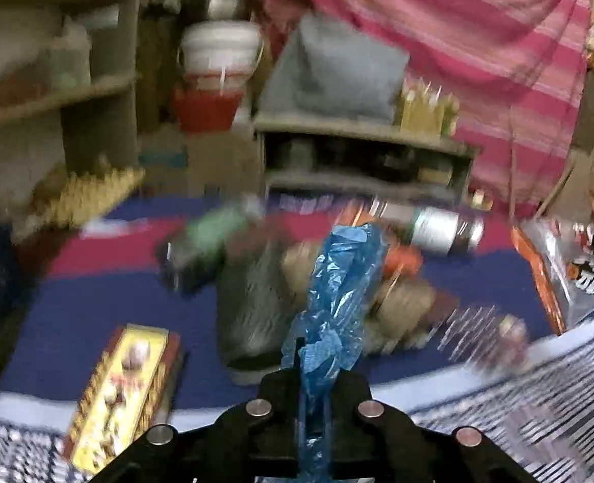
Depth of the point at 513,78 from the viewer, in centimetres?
113.4 cm
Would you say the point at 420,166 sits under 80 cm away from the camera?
no
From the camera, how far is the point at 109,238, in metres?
0.341 m
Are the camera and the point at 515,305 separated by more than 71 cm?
no
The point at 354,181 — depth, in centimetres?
106.5 cm
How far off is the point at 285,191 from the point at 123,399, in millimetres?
998 mm
